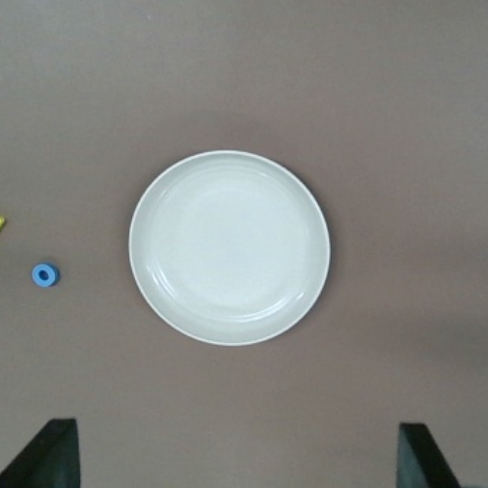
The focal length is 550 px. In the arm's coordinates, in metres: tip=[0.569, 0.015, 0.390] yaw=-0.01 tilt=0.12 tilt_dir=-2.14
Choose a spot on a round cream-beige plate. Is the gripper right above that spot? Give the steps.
Round cream-beige plate: at (229, 249)
Spot straight below the gripper: (288, 214)
Offset right in the picture: about -0.061 m
Offset up in the picture: about -0.038 m
Picture right, in the arm's axes = (cos(yaw), sin(yaw)) = (cos(-0.01), sin(-0.01)) = (1.000, -0.010)
Picture up, in the arm's axes = (-sin(yaw), cos(yaw)) = (0.010, 1.000)
Move = offset right * picture right + offset up * picture up = -0.061 * (1.000, -0.010) + (-0.038) * (0.010, 1.000) = (-0.061, -0.037) m
New position = tip + move = (0.569, 0.015) + (-0.061, -0.037) = (0.508, -0.022) m
Length of the move = sqrt((-0.061)^2 + (-0.037)^2) = 0.071 m
Lined up (within 0.02 m)? 0.071 >= 0.02, so no
